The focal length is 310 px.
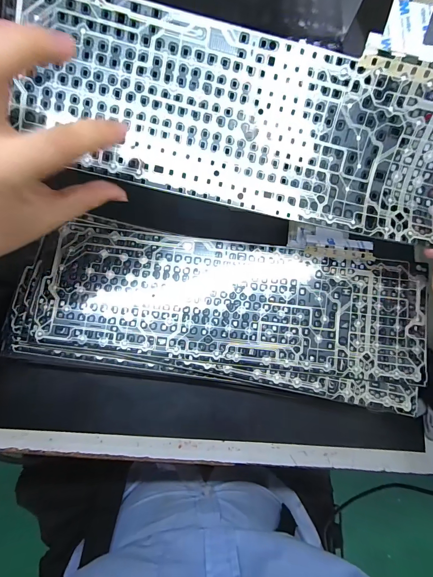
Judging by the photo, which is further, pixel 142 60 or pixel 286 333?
pixel 286 333

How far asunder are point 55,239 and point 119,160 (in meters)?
0.116

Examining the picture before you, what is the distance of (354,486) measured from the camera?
523 mm

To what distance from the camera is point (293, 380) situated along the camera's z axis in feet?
0.935

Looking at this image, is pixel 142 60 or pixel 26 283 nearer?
pixel 142 60

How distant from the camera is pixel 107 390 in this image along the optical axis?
1.002 feet

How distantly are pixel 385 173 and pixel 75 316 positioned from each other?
0.959 ft

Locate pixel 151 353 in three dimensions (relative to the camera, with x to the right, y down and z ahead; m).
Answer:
(-0.060, 0.061, 0.285)

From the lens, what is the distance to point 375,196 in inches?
10.04

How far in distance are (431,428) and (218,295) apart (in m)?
0.262

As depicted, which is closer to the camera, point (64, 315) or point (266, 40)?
point (266, 40)

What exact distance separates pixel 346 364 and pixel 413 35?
0.255 meters

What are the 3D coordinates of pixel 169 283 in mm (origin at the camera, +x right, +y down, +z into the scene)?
(-45, -4, 301)

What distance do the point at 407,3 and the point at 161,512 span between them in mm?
537

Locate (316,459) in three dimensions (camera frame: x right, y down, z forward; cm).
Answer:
(10.1, 17.3, 30.2)

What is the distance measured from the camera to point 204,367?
0.285 meters

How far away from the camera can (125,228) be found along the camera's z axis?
1.023 ft

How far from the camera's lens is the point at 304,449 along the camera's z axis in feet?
0.994

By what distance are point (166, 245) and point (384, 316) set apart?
224 mm

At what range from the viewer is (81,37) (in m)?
0.230

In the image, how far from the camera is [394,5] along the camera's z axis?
22.6 centimetres
